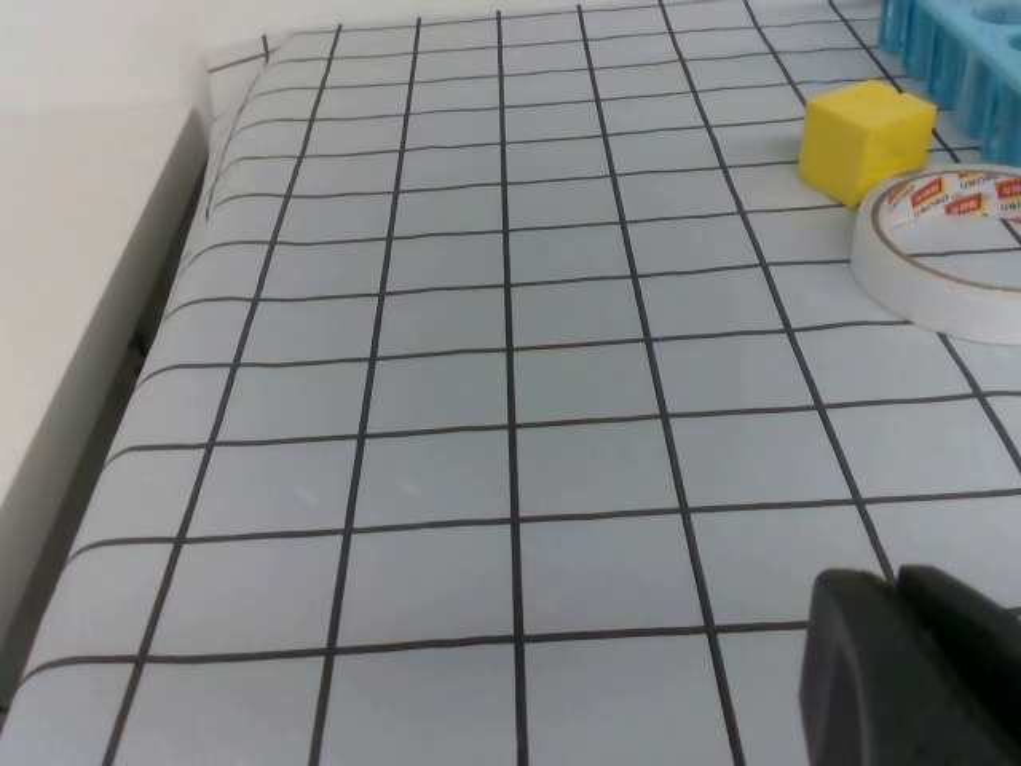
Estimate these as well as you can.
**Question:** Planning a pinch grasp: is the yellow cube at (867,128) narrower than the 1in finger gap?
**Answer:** No

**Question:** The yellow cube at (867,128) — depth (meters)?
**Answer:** Roughly 0.383m

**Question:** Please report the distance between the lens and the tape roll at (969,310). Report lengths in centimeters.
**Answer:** Roughly 33.0cm

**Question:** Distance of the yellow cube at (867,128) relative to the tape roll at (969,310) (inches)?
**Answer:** Roughly 3.7in

